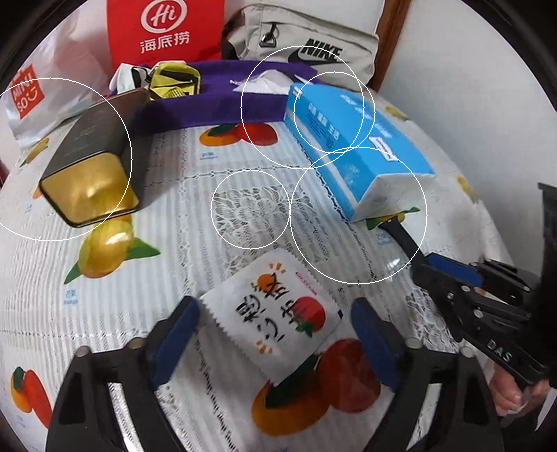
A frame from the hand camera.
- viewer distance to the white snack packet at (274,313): 12.0 cm
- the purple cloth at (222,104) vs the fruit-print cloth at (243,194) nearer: The fruit-print cloth
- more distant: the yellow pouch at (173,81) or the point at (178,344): The yellow pouch at (173,81)
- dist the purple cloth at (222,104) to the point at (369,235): 19.9 cm
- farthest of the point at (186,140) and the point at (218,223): The point at (186,140)
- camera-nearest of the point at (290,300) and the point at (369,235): The point at (290,300)
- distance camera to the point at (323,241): 15.0 cm
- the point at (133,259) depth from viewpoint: 12.3 cm
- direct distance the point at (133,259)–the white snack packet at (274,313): 10.0 cm
